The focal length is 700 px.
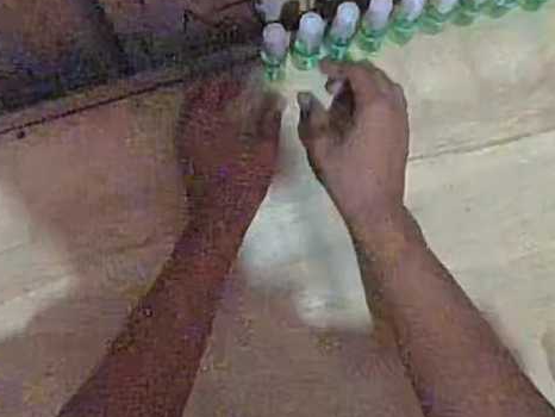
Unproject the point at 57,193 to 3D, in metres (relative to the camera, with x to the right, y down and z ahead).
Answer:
(-0.190, -0.013, 0.603)

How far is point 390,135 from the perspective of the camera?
55.8 centimetres

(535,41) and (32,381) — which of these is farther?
(535,41)

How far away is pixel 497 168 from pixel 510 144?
0.080ft

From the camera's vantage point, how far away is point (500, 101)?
2.058 feet

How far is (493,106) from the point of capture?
627 millimetres

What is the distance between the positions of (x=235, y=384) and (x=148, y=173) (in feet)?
0.633

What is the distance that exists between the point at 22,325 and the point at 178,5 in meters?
0.297

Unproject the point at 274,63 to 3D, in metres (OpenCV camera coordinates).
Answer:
(-0.003, -0.122, 0.590)

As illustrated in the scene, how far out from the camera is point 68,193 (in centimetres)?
60.3

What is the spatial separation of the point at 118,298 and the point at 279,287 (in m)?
0.135

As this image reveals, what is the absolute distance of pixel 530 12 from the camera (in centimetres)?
62.9

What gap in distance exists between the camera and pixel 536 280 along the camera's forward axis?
23.51 inches

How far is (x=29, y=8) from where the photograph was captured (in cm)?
53.3

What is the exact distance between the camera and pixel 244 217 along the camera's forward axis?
57.0 cm

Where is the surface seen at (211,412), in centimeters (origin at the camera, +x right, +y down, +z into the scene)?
(-5.5, 16.9, 58.5)

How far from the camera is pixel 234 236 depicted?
0.565m

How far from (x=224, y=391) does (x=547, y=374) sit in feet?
0.872

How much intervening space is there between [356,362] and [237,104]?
0.243 meters

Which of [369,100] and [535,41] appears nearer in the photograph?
[369,100]
